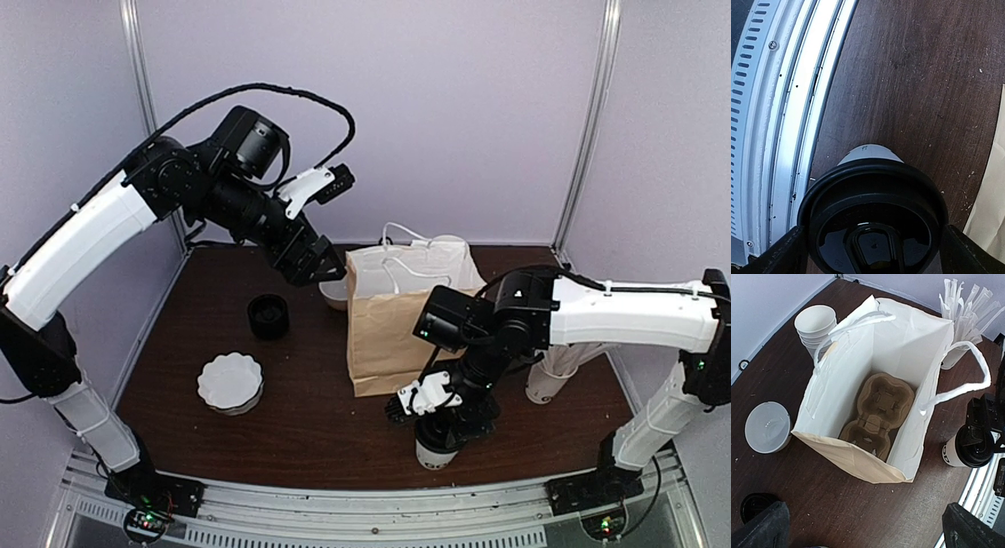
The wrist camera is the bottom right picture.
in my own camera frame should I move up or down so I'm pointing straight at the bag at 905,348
up
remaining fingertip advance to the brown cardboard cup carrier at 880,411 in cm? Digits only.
33.3
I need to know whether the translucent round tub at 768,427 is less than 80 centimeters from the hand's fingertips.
yes
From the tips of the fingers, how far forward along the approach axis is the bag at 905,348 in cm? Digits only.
25.5
